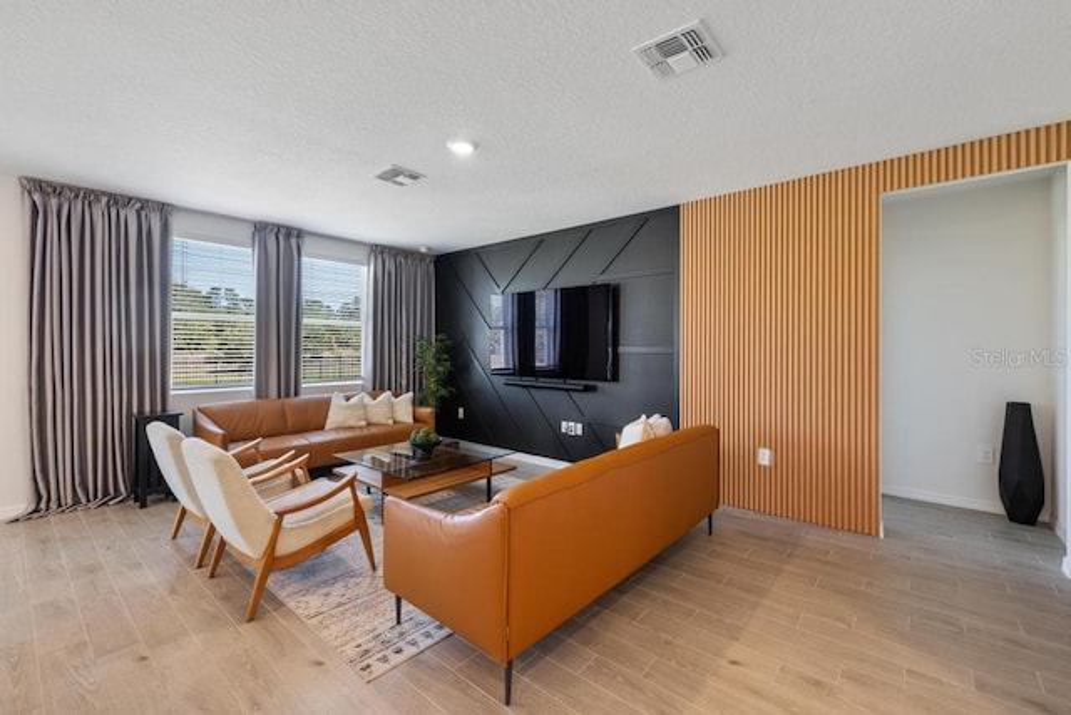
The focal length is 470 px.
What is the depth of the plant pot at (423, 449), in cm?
388.1
